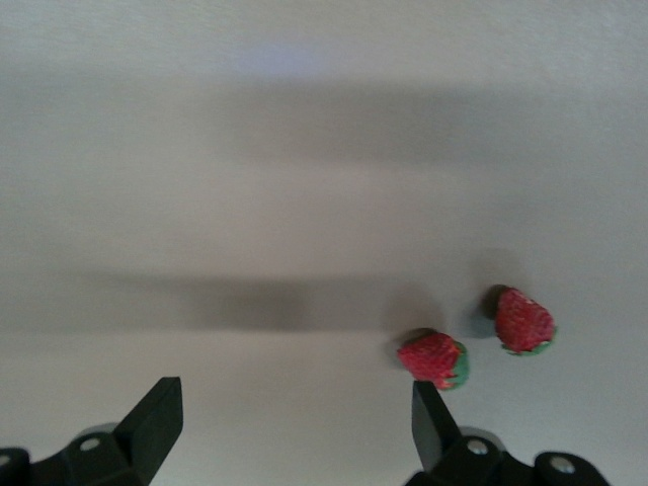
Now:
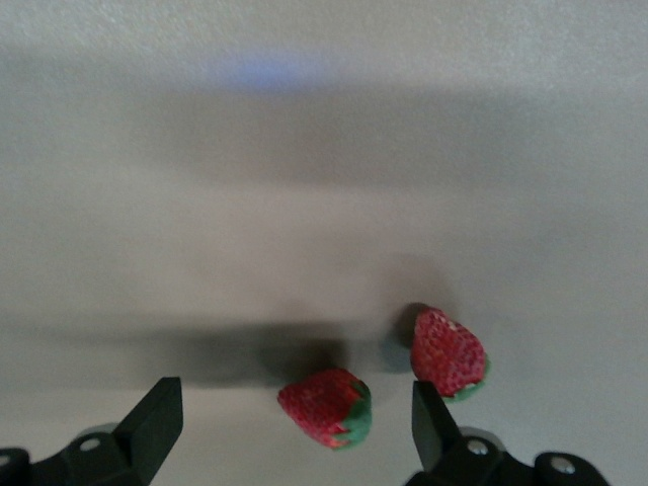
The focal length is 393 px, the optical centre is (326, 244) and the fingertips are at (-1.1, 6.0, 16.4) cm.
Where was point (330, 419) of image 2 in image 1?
[441, 368]
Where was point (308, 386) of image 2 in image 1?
[422, 345]
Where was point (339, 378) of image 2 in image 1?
[445, 340]
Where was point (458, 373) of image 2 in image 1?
[535, 333]
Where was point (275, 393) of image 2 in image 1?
[391, 353]
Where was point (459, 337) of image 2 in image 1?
[534, 309]
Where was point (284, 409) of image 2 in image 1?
[404, 362]
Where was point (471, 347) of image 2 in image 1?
[544, 316]
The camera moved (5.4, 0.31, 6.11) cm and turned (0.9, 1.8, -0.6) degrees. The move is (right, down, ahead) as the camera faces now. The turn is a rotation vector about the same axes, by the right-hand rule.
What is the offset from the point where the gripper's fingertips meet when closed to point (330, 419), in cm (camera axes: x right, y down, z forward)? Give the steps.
Same point in image 1: (441, 368)
Lens distortion: small
Without the rotation = (441, 368) rotated by (-0.9, -1.8, 0.6) degrees = (427, 375)
Disparity in x = 427 − 330 = 97 px
Pixels from centre = 427 − 326 = 101 px
Depth = (focal length × move right − pixels from centre × move ahead) / disparity = (393 × 5.4 − 101 × 6.11) / 97 = (2122.2 − 617.11) / 97 = 1505.09 / 97 = 15.5 cm
Right of the camera = (x − centre x) × depth / focal length = (330 − 326) × 15.5 / 393 = 0.2 cm
Down from the camera = (y − centre y) × depth / focal length = (419 − 244) × 15.5 / 393 = 6.9 cm
From the fingertips = (right, down, depth) − fingertips = (0.2, 6.9, 15.5) − (-1.1, 6.0, 16.4) = (1.3, 0.9, -0.9) cm
Would the fingertips close on that exact spot? yes
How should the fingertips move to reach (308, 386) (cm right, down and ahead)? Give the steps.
Same point in image 1: (422, 345)
Lens distortion: small
Without the rotation = (422, 345) rotated by (-0.9, -1.8, 0.6) degrees = (408, 352)
Disparity in x = 408 − 308 = 100 px
Pixels from centre = 408 − 326 = 82 px
Depth = (focal length × move right − pixels from centre × move ahead) / disparity = (393 × 5.4 − 82 × 6.11) / 100 = (2122.2 − 501.02) / 100 = 1621.18 / 100 = 16.2 cm
Right of the camera = (x − centre x) × depth / focal length = (308 − 326) × 16.2 / 393 = -0.7 cm
Down from the camera = (y − centre y) × depth / focal length = (386 − 244) × 16.2 / 393 = 5.9 cm
From the fingertips = (right, down, depth) − fingertips = (-0.7, 5.9, 16.2) − (-1.1, 6.0, 16.4) = (0.4, -0.1, -0.2) cm
Would the fingertips close on that exact spot? yes
